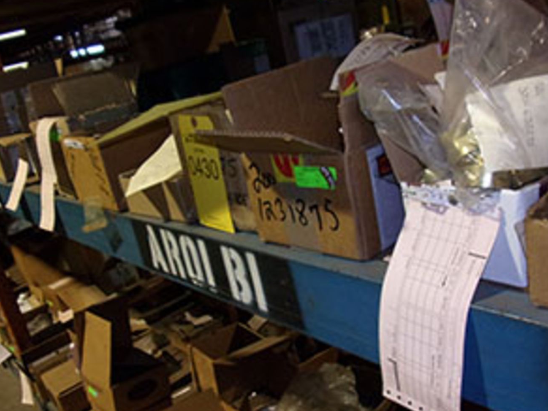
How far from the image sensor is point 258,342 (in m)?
1.87

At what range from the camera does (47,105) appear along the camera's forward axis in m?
1.39

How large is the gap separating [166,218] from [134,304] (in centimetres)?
162

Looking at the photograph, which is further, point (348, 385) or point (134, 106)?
point (348, 385)

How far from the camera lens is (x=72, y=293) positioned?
2604 mm

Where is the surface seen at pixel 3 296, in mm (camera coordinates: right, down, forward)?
(-1276, 432, 2347)

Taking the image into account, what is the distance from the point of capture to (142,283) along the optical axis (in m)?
2.52

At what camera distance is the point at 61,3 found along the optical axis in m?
1.69

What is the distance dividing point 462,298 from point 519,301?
0.17 ft

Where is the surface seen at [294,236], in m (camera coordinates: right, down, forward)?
(0.03, 0.04, 0.71)

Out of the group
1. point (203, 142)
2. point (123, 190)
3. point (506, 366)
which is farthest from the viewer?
point (123, 190)

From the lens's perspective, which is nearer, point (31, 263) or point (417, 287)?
point (417, 287)

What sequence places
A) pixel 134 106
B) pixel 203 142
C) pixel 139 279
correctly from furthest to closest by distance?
1. pixel 139 279
2. pixel 134 106
3. pixel 203 142

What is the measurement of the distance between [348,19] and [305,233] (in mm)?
1005

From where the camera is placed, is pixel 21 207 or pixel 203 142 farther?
pixel 21 207

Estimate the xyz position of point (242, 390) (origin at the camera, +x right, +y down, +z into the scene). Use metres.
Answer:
(-0.11, 0.63, 1.74)

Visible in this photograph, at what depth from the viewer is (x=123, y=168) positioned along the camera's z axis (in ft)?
3.44

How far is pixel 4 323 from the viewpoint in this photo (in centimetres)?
255

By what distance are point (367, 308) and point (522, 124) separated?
25 centimetres

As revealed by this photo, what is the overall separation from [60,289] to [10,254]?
1.10m

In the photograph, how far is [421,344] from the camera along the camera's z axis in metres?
0.52

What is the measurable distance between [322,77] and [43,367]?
2.01 meters

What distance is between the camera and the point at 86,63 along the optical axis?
2.08 m
